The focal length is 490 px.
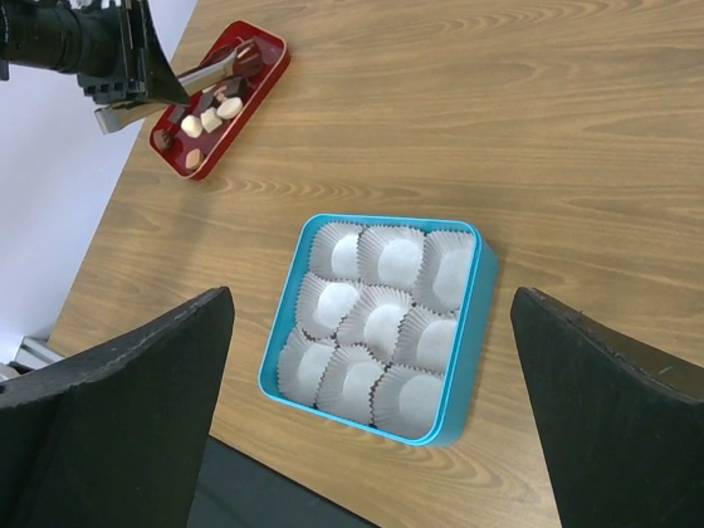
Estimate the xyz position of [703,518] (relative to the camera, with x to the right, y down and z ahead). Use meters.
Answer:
(0.048, 0.035, 0.064)

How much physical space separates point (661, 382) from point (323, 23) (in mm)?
707

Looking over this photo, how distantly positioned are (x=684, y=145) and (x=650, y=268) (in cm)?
10.9

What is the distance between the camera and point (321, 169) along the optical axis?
593 mm

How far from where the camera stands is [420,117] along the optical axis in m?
0.541

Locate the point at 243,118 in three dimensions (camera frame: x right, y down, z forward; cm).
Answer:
(-15.0, -20.1, 69.0)

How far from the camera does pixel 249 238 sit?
616mm

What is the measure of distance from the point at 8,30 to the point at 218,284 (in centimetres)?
31.9

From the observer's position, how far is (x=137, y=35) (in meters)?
0.516

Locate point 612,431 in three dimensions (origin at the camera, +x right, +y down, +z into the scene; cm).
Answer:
(4.8, 3.1, 8.7)

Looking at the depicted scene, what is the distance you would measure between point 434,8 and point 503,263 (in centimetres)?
34.1

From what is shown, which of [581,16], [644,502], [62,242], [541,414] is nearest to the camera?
[644,502]

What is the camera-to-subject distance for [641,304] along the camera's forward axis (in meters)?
0.369

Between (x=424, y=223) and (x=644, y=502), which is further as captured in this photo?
(x=424, y=223)

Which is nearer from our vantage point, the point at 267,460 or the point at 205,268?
the point at 267,460

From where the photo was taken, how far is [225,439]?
0.532 meters

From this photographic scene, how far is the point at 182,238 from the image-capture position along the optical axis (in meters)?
0.684

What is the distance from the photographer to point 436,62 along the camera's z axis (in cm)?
55.6

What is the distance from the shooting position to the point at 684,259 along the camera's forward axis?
0.364m

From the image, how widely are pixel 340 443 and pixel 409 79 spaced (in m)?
0.404

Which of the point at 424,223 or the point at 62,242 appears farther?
the point at 62,242

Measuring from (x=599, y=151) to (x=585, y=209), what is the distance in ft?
0.184

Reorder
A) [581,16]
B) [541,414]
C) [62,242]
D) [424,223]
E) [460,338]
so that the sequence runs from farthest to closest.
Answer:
[62,242], [581,16], [424,223], [460,338], [541,414]
